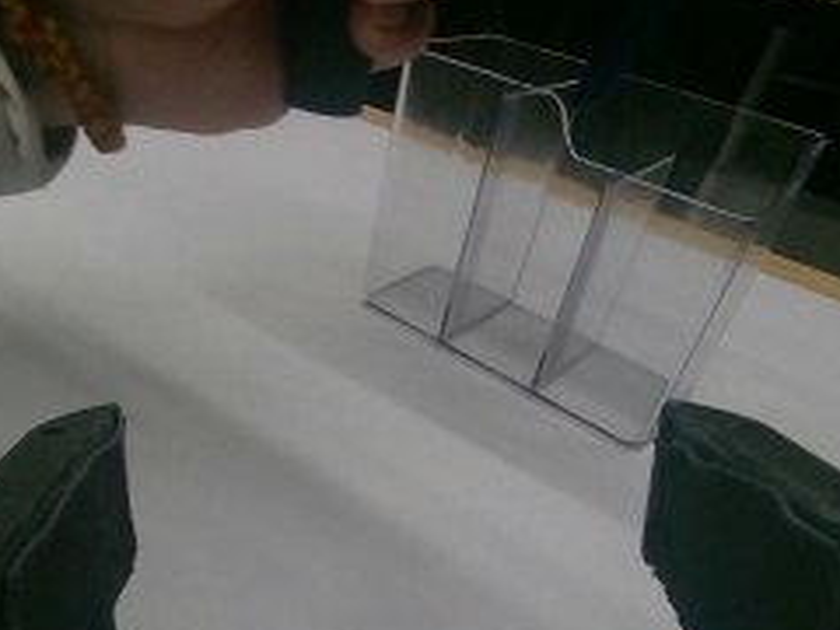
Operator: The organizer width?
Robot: 126 mm, roughly.
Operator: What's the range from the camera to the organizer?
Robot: Depth: 244 mm.
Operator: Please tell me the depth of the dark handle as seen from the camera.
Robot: Estimated at 189 mm.
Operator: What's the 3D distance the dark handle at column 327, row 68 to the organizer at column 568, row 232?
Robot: ~100 mm
